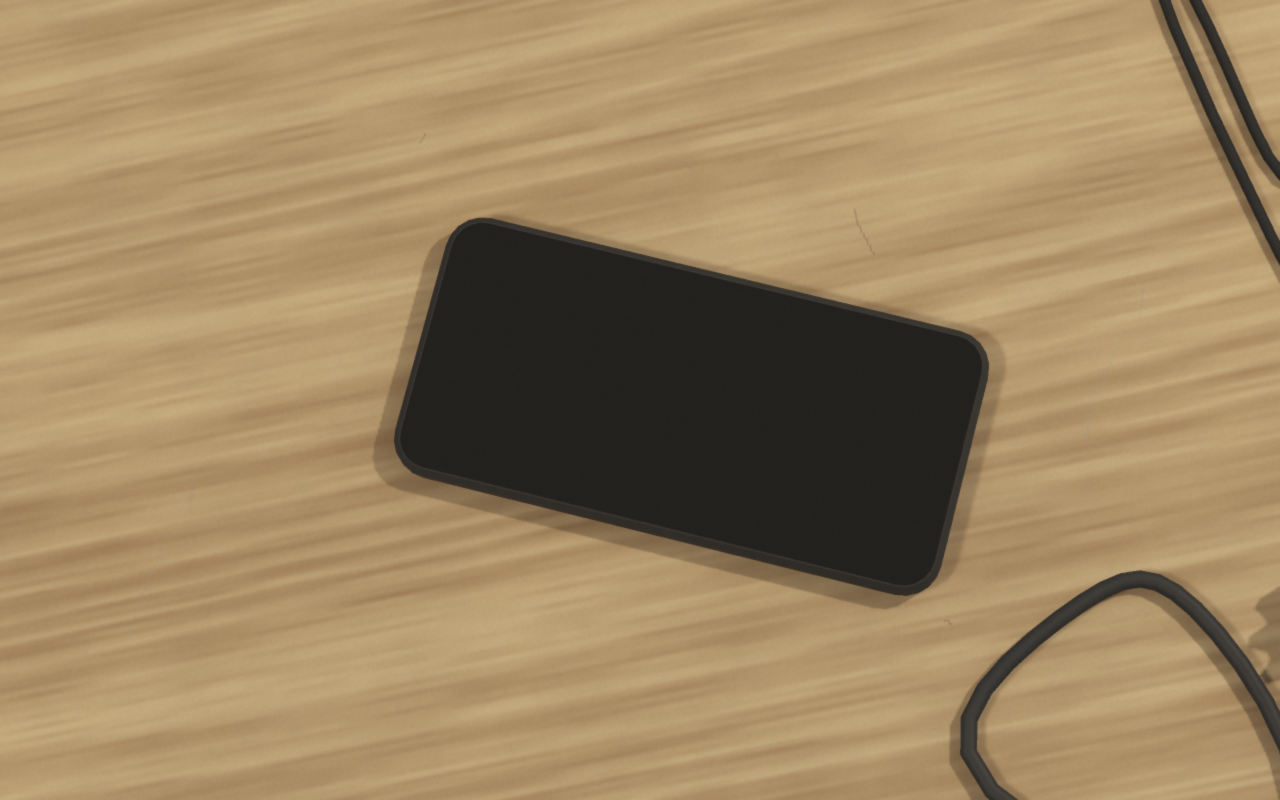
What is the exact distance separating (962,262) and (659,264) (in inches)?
3.36

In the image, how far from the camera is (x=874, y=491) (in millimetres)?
1052

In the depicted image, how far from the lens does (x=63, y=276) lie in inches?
42.81

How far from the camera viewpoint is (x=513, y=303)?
1.069 m

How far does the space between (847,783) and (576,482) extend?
0.112m

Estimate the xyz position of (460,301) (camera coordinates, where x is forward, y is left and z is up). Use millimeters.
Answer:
(1070, 50, 28)

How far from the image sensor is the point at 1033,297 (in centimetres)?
106.8

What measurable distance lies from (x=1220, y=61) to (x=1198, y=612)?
0.157m

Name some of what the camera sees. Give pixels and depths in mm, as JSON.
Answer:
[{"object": "phone", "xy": [693, 405], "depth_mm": 1060}]

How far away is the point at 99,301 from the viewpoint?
1.085 metres

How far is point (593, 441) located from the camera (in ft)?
3.478

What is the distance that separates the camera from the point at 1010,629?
3.448 ft

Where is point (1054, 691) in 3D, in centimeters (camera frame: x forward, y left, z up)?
(104.7, -11.4, -8.0)

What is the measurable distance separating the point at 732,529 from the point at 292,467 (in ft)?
0.414

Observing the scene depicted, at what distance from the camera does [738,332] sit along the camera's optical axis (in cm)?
106.3
